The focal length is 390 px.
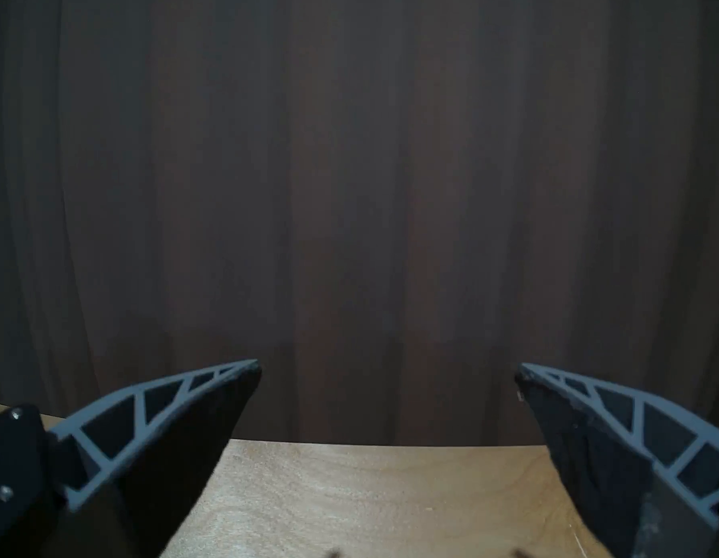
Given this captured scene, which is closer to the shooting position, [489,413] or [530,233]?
[530,233]

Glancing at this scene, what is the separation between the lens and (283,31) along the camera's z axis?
654 millimetres

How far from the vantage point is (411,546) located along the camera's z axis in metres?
0.18

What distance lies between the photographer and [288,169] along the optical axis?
0.73 m

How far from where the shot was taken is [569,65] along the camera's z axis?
0.61m

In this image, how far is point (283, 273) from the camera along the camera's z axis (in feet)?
2.61

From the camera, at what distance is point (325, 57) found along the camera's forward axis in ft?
2.17

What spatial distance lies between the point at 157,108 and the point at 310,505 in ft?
2.48

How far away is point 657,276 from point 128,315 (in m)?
1.11

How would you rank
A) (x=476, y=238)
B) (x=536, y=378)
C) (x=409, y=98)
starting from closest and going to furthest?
(x=536, y=378), (x=409, y=98), (x=476, y=238)

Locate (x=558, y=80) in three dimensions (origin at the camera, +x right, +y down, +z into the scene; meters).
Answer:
(0.350, -0.349, 0.620)

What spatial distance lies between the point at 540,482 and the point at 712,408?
98.0 cm

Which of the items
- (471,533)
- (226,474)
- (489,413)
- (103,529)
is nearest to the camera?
(103,529)

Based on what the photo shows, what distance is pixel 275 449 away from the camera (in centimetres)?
24.7

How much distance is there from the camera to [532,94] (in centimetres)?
63.5

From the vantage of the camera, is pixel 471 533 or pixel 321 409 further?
pixel 321 409

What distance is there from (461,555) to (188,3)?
0.87 m

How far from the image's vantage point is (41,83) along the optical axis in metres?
0.68

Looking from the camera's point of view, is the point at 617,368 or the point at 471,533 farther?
the point at 617,368

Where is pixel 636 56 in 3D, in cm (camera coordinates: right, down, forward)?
(49.7, -39.9, 58.7)

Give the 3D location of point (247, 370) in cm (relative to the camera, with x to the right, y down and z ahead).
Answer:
(-3.1, 2.5, 10.8)

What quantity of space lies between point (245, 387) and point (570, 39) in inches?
30.47

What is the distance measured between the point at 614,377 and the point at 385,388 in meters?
0.51
